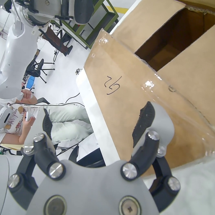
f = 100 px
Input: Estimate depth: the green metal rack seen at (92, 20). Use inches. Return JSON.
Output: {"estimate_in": 57.0}
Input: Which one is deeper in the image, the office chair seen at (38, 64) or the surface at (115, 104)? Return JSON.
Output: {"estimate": "office chair seen at (38, 64)"}
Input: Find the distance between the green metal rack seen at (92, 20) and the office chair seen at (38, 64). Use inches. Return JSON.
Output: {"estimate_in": 88.4}
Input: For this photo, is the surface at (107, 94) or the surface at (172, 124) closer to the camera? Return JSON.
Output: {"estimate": "surface at (172, 124)"}
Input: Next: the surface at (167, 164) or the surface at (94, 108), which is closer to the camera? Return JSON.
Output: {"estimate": "surface at (167, 164)"}
